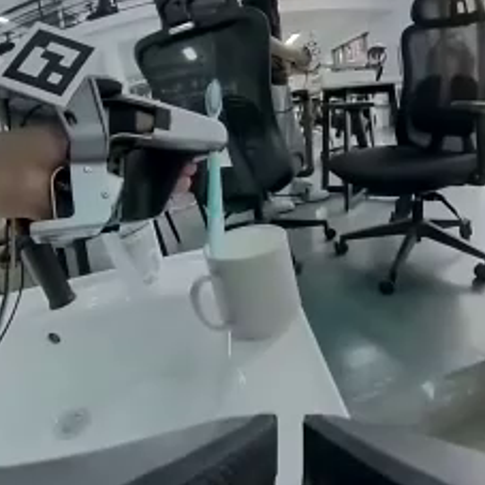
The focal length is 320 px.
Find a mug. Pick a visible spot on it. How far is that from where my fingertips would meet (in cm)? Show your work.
Where the fingertips would meet: pixel (269, 412), depth ≈ 10.7 cm
Mug: pixel (253, 283), depth ≈ 28.4 cm
Ahead = object depth - fingertip depth = 28.4 - 10.7 = 17.7 cm
Right of the fingertips ≈ -2.5 cm
Down from the fingertips ≈ -3.3 cm
Straight-line distance = √(ahead² + right² + down²) = √(17.7² + (-2.5)² + (-3.3)²) = 18.2 cm
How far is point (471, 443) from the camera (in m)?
0.863
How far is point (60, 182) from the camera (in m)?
0.212
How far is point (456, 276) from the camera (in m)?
1.188
